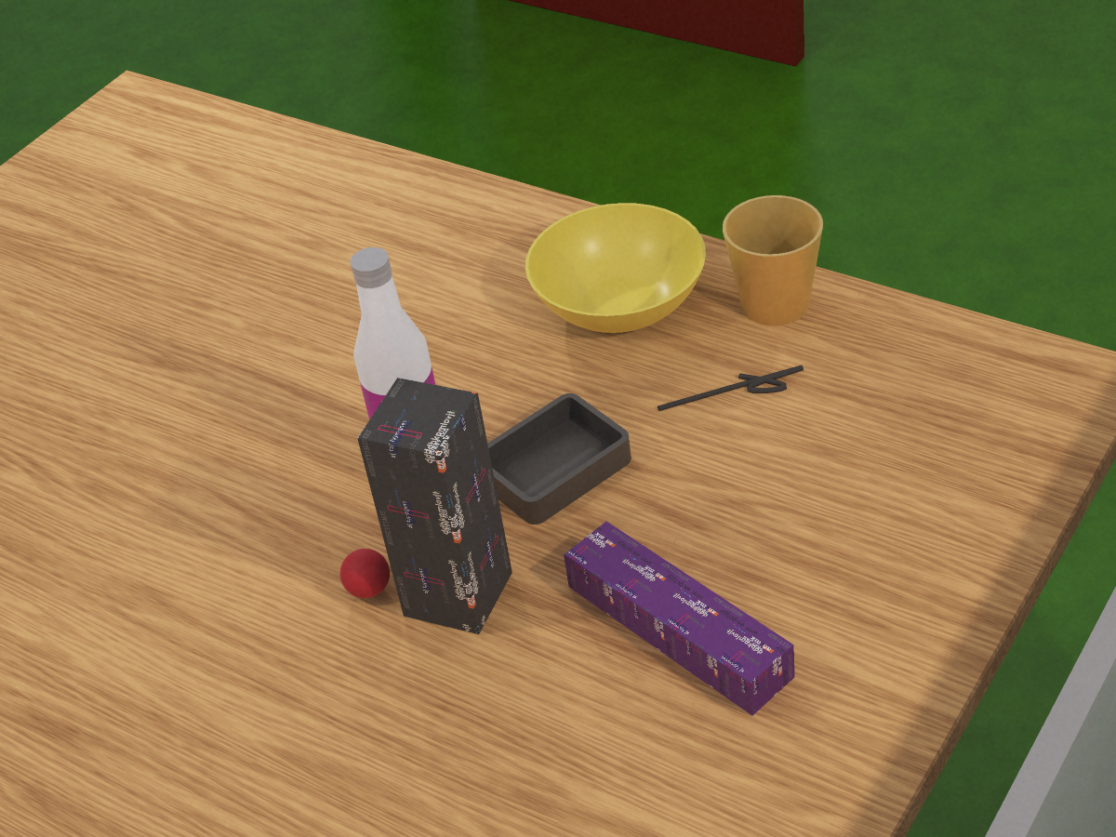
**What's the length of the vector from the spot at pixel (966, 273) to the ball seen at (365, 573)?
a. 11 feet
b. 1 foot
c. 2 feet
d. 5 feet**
d. 5 feet

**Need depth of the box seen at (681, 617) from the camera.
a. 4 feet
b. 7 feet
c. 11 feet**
a. 4 feet

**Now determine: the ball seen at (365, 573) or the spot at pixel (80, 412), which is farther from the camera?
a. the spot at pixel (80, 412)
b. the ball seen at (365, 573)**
a. the spot at pixel (80, 412)

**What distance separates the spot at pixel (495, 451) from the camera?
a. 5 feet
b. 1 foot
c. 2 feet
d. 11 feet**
a. 5 feet

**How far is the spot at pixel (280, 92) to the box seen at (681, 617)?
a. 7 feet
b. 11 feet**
a. 7 feet

